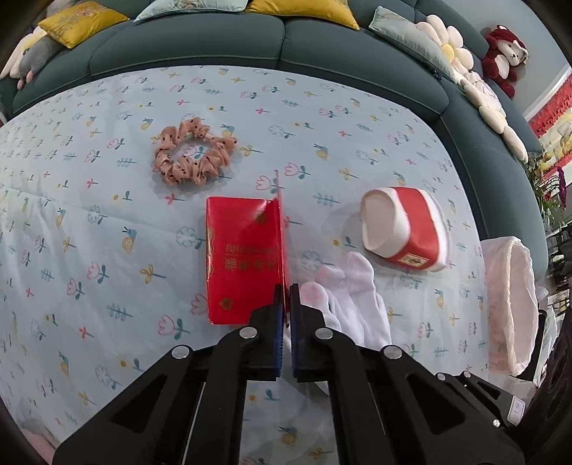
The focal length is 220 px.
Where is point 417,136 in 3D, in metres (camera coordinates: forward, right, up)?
(0.277, 0.204, 0.150)

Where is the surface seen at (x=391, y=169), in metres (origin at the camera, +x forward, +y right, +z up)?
(0.228, 0.122, 0.074)

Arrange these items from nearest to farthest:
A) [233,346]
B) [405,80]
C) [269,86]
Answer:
[233,346], [269,86], [405,80]

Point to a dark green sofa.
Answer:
(250,39)

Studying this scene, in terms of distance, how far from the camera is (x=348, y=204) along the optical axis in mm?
195

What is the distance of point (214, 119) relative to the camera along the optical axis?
0.202m

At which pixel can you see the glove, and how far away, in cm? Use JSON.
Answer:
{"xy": [354, 304], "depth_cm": 14.2}

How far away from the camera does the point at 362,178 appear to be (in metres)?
0.211

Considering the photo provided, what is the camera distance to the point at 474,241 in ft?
0.741

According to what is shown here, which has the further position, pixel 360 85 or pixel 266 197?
pixel 360 85

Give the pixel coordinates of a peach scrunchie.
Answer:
(193, 157)

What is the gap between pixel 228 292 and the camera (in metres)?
0.133

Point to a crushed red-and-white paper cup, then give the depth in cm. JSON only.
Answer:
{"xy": [404, 229], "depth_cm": 14.5}

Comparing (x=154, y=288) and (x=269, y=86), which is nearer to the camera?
(x=154, y=288)

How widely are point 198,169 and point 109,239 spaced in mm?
96

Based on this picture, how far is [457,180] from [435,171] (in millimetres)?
60

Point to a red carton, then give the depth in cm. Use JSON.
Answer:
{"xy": [243, 258], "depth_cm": 14.1}

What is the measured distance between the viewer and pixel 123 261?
0.134 metres

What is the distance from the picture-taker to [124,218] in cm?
14.5

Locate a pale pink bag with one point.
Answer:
(508, 304)

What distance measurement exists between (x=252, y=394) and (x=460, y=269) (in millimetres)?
256

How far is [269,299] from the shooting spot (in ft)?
0.448

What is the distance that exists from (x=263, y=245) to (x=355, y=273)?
6.6cm
